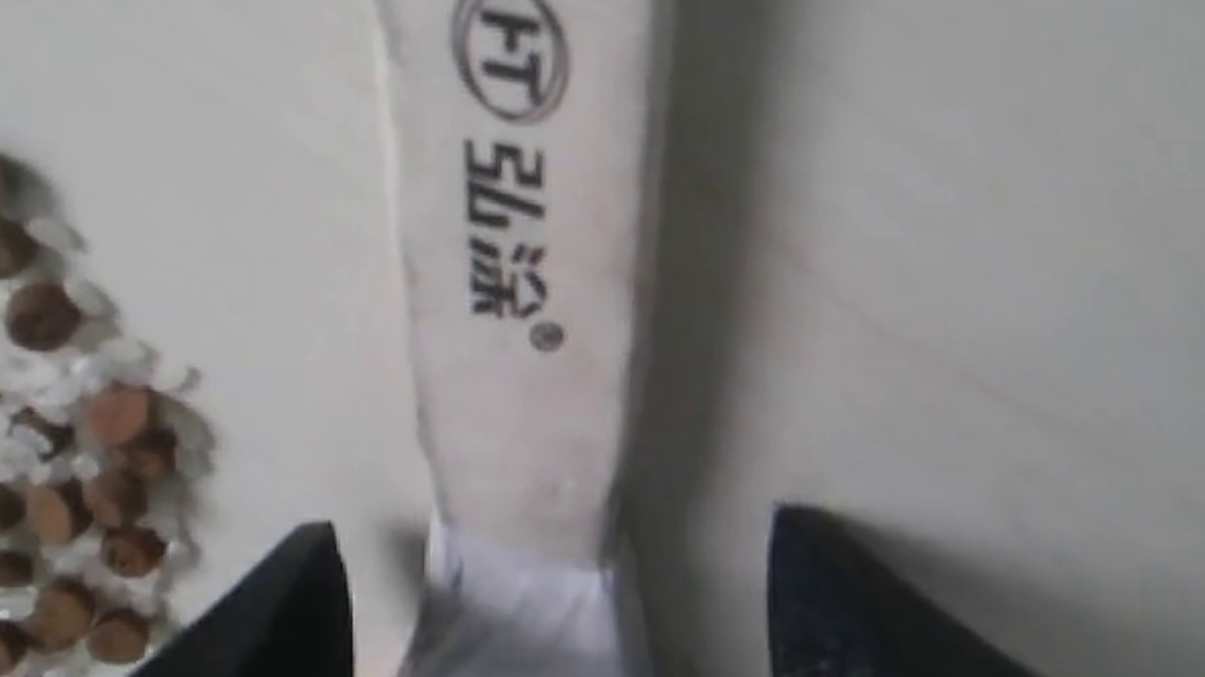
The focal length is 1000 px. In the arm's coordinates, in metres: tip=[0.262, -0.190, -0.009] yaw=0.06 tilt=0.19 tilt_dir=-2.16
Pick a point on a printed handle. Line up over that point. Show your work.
Printed handle: at (522, 184)
Where the gripper would land: (562, 589)
Offset right in the picture: about -0.004 m
Offset up in the picture: about 0.052 m
Picture right, in the arm's axes = (cos(yaw), sin(yaw)) = (cos(0.06), sin(0.06)) = (0.998, 0.060)
Picture up, in the arm's axes = (-sin(yaw), cos(yaw)) = (-0.060, 0.998)
Move = offset right * picture right + offset up * picture up = -0.004 * (0.998, 0.060) + 0.052 * (-0.060, 0.998) = (-0.007, 0.052) m
New position = tip + move = (0.262, -0.190) + (-0.007, 0.052) = (0.255, -0.138) m
Length of the move = sqrt((-0.007)^2 + 0.052^2) = 0.052 m
Lined up to begin with (within 0.02 m)? 0.052 >= 0.02, so no
